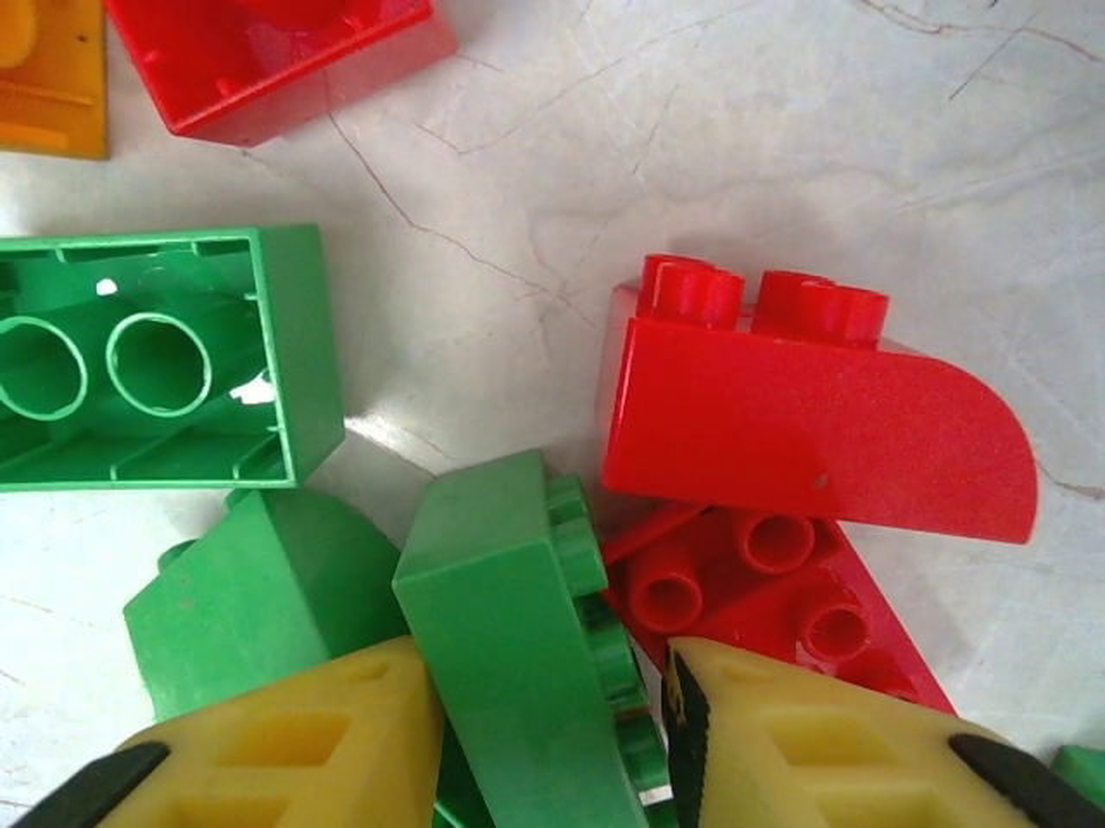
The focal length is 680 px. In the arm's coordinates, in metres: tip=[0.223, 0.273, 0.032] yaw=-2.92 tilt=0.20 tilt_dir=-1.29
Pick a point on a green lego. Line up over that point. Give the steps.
Green lego: pixel (501, 573)
Going straight down, the gripper lands at: (555, 672)
Error right in the picture ≈ -0.005 m
Error up in the picture ≈ 0.023 m
Picture right, in the arm's axes = (cos(yaw), sin(yaw)) = (cos(-2.92), sin(-2.92)) = (-0.976, -0.220)
Picture up, in the arm's axes = (-sin(yaw), cos(yaw)) = (0.220, -0.976)
Move = error right × picture right + error up × picture up = -0.005 × (-0.976, -0.220) + 0.023 × (0.220, -0.976) = (0.010, -0.021) m
New position = tip + move = (0.223, 0.273) + (0.010, -0.021) = (0.233, 0.252) m
Length of the move = √(0.010² + (-0.021)²) = 0.023 m
Lined up before the move (within 0.02 m)? 0.023 ≥ 0.02, so no
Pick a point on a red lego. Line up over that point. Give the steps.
Red lego: pixel (772, 406)
Going straight down, the gripper lands at: (555, 672)
Error right in the picture ≈ 0.023 m
Error up in the picture ≈ 0.040 m
Picture right, in the arm's axes = (cos(yaw), sin(yaw)) = (cos(-2.92), sin(-2.92)) = (-0.976, -0.220)
Picture up, in the arm's axes = (-sin(yaw), cos(yaw)) = (0.220, -0.976)
Move = error right × picture right + error up × picture up = 0.023 × (-0.976, -0.220) + 0.040 × (0.220, -0.976) = (-0.014, -0.044) m
New position = tip + move = (0.223, 0.273) + (-0.014, -0.044) = (0.209, 0.229) m
Length of the move = √((-0.014)² + (-0.044)²) = 0.046 m
Lined up before the move (within 0.02 m)? 0.046 ≥ 0.02, so no
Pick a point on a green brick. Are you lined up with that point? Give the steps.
Green brick: pixel (282, 590)
Going straight down, the gripper lands at: (555, 672)
Error right in the picture ≈ -0.035 m
Error up in the picture ≈ 0.015 m
Picture right, in the arm's axes = (cos(yaw), sin(yaw)) = (cos(-2.92), sin(-2.92)) = (-0.976, -0.220)
Picture up, in the arm's axes = (-sin(yaw), cos(yaw)) = (0.220, -0.976)
Move = error right × picture right + error up × picture up = -0.035 × (-0.976, -0.220) + 0.015 × (0.220, -0.976) = (0.037, -0.007) m
New position = tip + move = (0.223, 0.273) + (0.037, -0.007) = (0.260, 0.266) m
Length of the move = √(0.037² + (-0.007)²) = 0.038 m
Lined up (within 0.02 m)? 0.038 ≥ 0.02, so no
